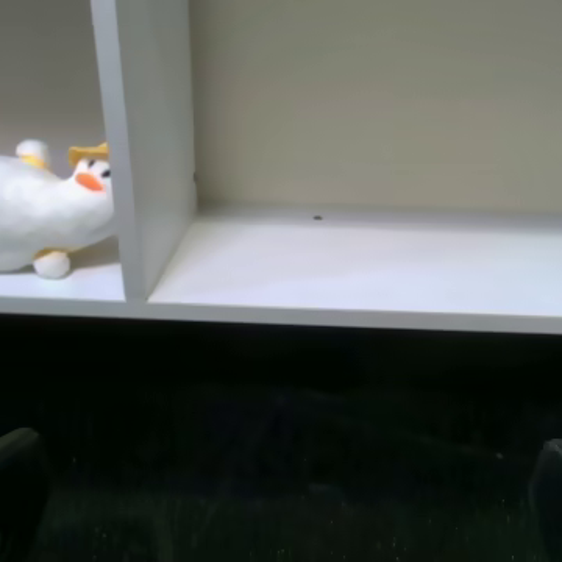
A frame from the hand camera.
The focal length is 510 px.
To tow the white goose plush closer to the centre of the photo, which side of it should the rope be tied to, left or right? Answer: Right.
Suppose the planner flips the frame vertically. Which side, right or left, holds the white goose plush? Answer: Left.
